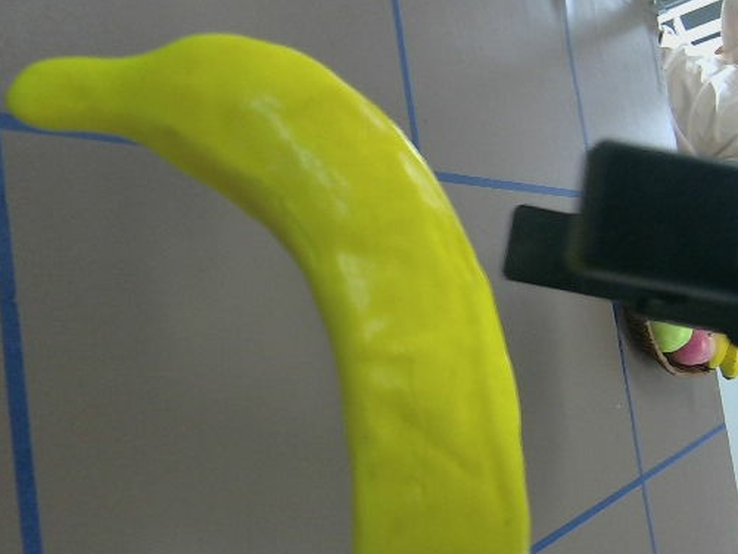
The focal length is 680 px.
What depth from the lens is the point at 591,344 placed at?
0.892 m

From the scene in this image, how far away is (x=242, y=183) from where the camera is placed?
0.145 meters

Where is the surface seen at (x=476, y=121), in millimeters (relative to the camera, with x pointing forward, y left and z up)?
(768, -121, 174)

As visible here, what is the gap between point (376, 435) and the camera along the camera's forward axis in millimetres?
132

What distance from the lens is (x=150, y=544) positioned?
41.7cm

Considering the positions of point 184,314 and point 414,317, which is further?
point 184,314

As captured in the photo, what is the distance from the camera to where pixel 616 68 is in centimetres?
110.6

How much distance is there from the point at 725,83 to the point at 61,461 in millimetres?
2069

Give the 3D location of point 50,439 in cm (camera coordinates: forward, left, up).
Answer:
(38.4, 17.9, -9.2)

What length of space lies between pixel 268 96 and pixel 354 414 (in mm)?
68

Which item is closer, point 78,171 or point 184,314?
point 78,171

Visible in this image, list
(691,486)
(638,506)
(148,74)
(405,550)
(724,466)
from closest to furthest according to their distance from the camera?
(405,550) → (148,74) → (638,506) → (691,486) → (724,466)

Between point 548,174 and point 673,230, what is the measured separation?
795 mm

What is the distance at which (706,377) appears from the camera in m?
1.194

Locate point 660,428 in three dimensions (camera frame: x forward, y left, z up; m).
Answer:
(1.014, -0.434, -0.225)

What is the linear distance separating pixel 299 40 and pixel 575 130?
509mm

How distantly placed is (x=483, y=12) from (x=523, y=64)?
0.093 metres

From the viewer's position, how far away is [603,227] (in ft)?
0.383

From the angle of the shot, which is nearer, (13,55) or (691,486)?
(13,55)

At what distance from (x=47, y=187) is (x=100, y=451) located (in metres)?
0.159

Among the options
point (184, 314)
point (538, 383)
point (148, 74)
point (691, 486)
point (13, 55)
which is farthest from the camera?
point (691, 486)

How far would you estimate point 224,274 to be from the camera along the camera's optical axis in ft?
1.601

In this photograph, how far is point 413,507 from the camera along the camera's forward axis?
129mm
